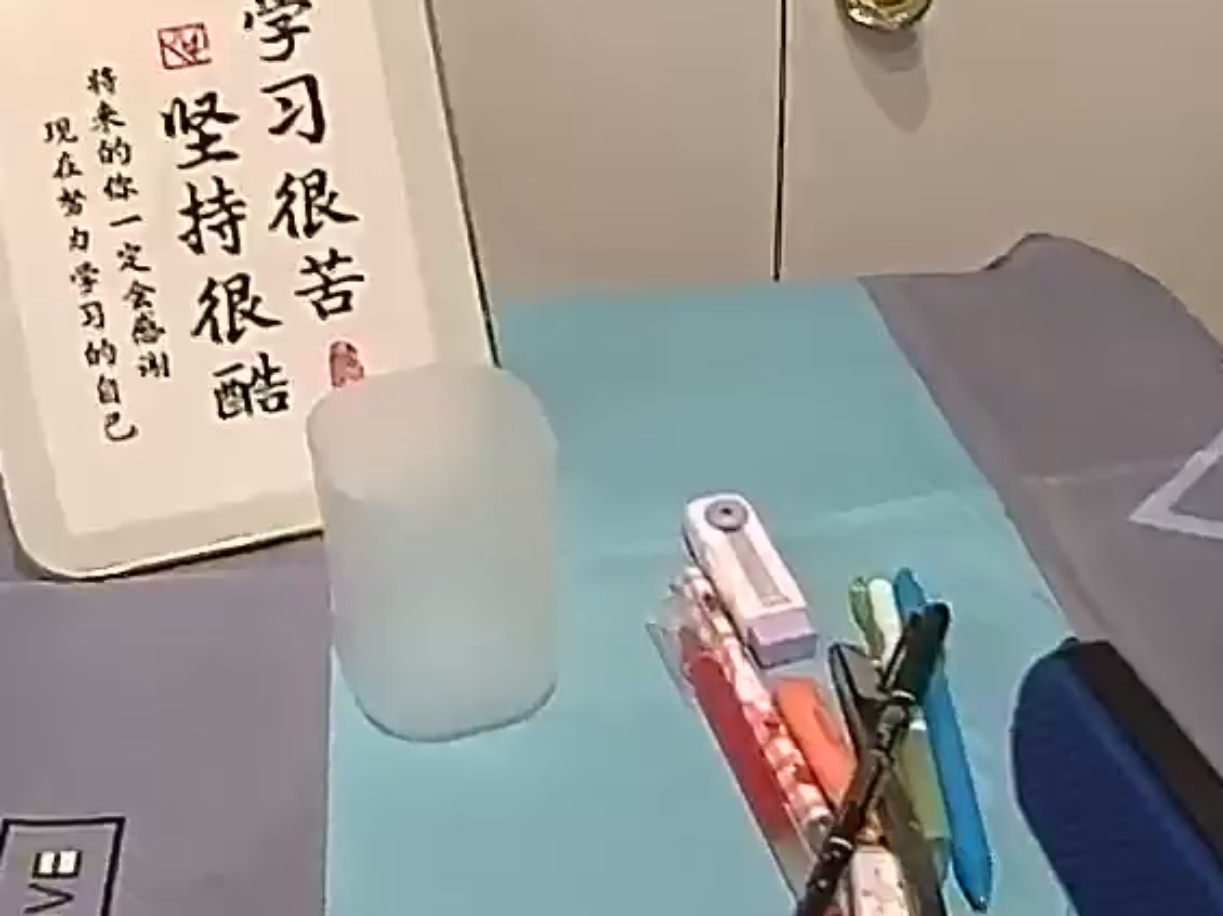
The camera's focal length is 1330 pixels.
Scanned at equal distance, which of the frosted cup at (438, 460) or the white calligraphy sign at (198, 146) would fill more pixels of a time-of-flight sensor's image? the white calligraphy sign
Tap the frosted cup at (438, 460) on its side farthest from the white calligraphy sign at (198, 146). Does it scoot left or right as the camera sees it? left
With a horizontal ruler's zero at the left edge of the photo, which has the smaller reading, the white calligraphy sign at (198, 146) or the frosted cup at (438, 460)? the white calligraphy sign
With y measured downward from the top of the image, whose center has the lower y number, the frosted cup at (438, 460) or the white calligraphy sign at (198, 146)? the white calligraphy sign
